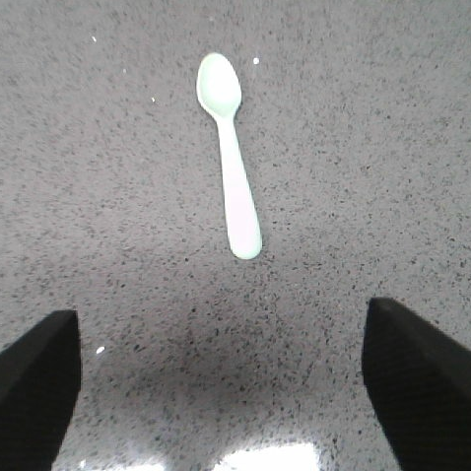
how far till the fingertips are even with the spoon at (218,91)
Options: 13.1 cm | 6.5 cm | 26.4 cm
26.4 cm
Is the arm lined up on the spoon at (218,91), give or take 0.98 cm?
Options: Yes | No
No
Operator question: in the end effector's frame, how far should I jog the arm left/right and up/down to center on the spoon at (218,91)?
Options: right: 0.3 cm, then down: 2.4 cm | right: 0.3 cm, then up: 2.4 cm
right: 0.3 cm, then up: 2.4 cm
